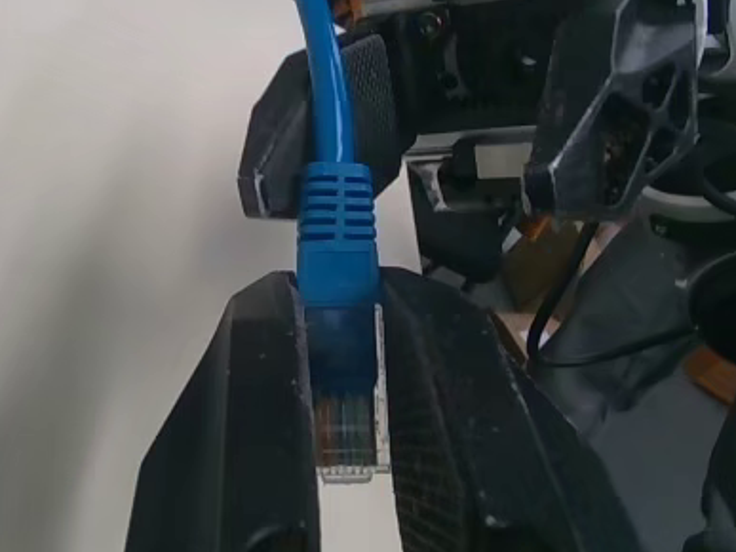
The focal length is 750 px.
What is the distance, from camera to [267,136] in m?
0.104

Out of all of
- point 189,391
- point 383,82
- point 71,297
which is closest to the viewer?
point 189,391

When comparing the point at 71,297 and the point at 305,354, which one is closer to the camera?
the point at 305,354

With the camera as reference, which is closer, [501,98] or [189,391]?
[189,391]

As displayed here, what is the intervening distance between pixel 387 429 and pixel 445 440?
0.076 feet

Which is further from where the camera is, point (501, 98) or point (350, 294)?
point (501, 98)

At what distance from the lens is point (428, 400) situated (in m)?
0.072

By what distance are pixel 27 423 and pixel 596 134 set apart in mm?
156

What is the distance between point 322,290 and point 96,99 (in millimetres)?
265

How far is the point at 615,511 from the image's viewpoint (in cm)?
6.5

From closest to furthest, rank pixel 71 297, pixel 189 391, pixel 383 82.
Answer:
pixel 189 391
pixel 383 82
pixel 71 297

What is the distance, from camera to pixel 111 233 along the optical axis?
26.4cm

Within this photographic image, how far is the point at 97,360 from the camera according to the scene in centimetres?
22.1

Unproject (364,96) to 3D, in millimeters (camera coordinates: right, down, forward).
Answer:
(-1, -37, 154)

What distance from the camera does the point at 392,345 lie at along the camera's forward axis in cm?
8.5

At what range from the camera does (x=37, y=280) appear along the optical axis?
0.744ft

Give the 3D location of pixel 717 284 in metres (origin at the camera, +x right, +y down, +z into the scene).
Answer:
(0.125, 0.003, 0.287)

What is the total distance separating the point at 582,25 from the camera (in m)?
0.137

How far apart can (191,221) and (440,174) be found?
0.149 m

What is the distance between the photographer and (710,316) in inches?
11.59

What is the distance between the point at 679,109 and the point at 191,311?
174 mm

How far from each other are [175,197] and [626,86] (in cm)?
21.4

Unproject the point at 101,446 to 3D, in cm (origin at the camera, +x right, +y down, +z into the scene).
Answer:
(-7.3, 4.7, 20.2)
